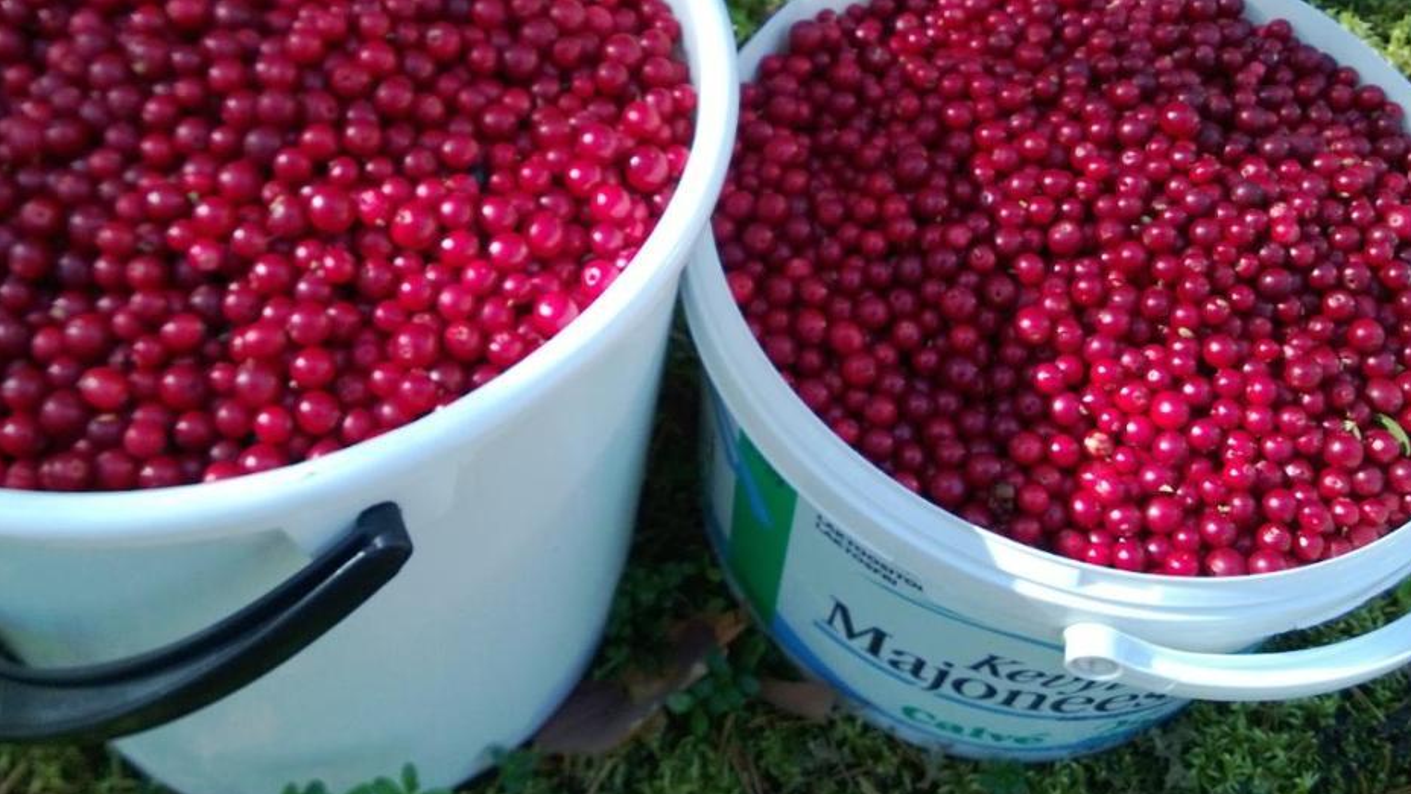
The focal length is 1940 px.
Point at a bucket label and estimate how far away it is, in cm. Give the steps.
Position in the image: (902, 632)
Opposite edges: (707, 507), (1100, 749)
Size in pixels = √((1100 − 707)² + (749 − 507)²) = 462 px
True size ≈ 14.4 cm
Depth = focal length × true size / size in pixels = 1940 × 14.4 / 462 = 60.5 cm
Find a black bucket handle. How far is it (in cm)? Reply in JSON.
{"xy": [64, 694], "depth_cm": 47.0}
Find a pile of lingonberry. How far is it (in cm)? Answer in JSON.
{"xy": [201, 161], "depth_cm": 49.8}
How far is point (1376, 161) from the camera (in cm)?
61.1
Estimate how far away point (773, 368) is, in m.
0.557
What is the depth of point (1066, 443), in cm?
56.0
